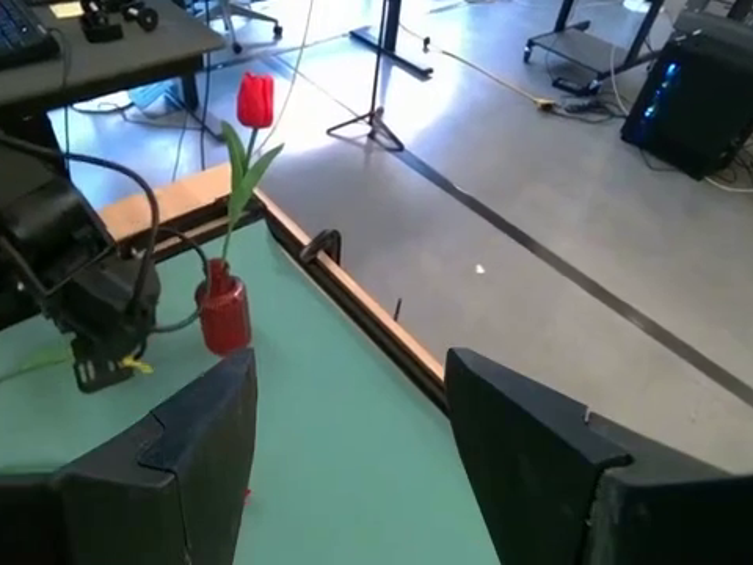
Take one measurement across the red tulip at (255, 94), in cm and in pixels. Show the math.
Physical size ≈ 4.3 cm
Edges: (254, 128), (256, 76)
Apparent size = sqrt((256 - 254)^2 + (128 - 76)^2) = 52 px
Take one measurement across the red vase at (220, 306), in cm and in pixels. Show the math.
Physical size ≈ 5.3 cm
Edges: (201, 310), (247, 301)
Apparent size = sqrt((247 - 201)^2 + (310 - 301)^2) = 47 px
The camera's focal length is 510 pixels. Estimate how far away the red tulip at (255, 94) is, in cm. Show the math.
Depth = focal length * physical size / apparent size = 510 * 4.3 / 52 = 42.2 cm
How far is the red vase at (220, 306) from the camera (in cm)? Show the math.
Depth = focal length * physical size / apparent size = 510 * 5.3 / 47 = 57.5 cm
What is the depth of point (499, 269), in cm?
199.8
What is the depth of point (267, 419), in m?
0.572
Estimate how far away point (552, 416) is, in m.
0.074
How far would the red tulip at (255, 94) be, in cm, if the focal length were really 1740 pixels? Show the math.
Depth = focal length * physical size / apparent size = 1740 * 4.3 / 52 = 143.9 cm
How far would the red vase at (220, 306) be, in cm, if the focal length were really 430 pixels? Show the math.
Depth = focal length * physical size / apparent size = 430 * 5.3 / 47 = 48.5 cm
